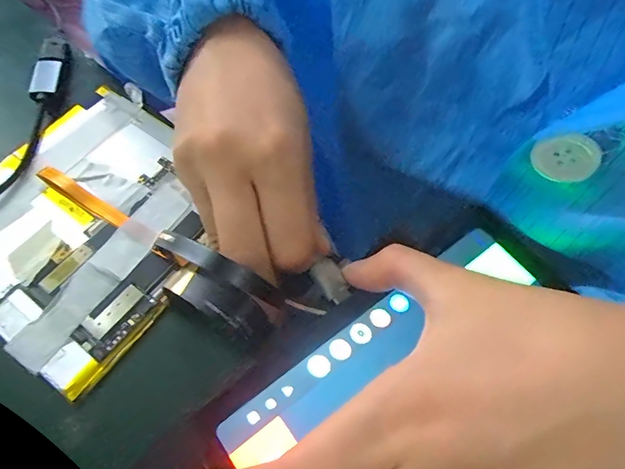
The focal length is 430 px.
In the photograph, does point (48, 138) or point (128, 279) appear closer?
point (128, 279)

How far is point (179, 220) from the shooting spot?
0.672ft

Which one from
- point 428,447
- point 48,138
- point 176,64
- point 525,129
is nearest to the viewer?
point 428,447

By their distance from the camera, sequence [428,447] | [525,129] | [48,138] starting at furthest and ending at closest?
[48,138], [525,129], [428,447]

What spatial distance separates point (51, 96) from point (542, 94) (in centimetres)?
24.6

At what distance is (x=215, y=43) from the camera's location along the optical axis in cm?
18.1

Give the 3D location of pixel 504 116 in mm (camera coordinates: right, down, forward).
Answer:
(74, -46, 170)

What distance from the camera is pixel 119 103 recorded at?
241 mm

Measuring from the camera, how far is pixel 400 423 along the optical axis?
11.5 centimetres

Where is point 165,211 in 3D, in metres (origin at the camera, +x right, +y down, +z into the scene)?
(-0.073, -0.011, 0.206)

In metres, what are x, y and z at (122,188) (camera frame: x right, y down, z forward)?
(-0.097, -0.024, 0.214)

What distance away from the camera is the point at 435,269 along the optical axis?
0.506ft

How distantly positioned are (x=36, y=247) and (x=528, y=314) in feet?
0.68

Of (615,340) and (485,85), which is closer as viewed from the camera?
(615,340)

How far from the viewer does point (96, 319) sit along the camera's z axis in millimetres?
180

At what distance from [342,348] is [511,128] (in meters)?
0.11

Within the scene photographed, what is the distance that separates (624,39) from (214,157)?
5.06 inches

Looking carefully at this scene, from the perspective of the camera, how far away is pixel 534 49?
0.487 ft

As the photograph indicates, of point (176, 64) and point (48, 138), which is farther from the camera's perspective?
point (48, 138)

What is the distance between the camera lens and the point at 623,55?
125 millimetres

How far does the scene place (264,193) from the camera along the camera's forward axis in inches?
6.15

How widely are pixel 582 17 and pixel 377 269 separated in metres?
0.10

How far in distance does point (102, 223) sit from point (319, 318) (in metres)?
0.12
